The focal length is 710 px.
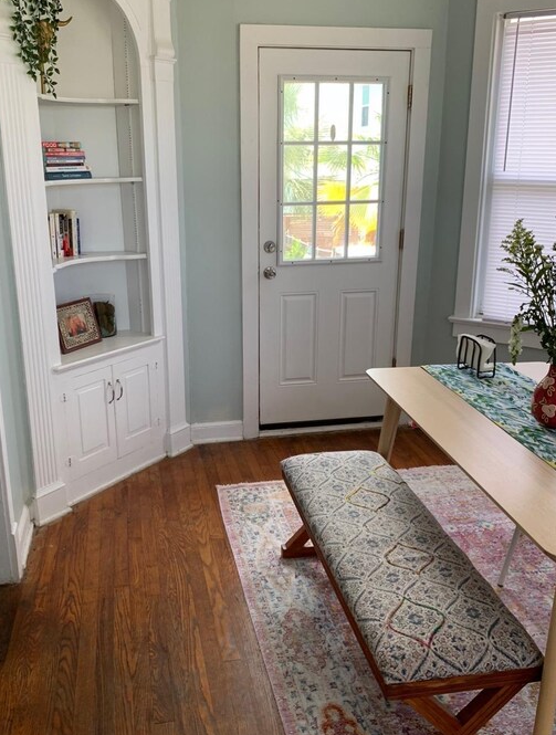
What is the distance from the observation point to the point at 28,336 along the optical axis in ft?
9.46

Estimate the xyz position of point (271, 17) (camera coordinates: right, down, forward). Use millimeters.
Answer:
(-34, -1720, 3496)

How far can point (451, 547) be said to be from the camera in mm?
2052

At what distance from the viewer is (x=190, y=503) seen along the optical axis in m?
3.30

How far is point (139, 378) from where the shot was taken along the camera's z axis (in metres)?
3.51

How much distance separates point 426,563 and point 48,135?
2506 millimetres

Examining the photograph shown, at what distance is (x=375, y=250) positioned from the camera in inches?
156

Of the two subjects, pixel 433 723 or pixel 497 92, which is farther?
pixel 497 92

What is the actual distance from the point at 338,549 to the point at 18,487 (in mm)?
1465

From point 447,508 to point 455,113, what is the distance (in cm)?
205

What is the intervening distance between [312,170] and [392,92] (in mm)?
576

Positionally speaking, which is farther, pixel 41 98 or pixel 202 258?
pixel 202 258

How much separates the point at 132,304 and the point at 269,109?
3.96ft

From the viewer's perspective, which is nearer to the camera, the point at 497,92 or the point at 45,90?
the point at 45,90

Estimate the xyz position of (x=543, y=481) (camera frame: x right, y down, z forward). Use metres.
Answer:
(0.69, 0.30, 1.88)

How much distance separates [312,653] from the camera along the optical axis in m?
2.31

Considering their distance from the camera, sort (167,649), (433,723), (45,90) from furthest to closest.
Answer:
1. (45,90)
2. (167,649)
3. (433,723)

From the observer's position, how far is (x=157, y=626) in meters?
2.44

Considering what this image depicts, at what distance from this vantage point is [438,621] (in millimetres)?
1729

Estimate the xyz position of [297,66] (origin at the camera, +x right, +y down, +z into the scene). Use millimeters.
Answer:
(99, -1511, 3582)

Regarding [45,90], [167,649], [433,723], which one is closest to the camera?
[433,723]

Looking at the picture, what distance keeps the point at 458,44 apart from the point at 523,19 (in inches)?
12.8

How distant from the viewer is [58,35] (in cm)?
315
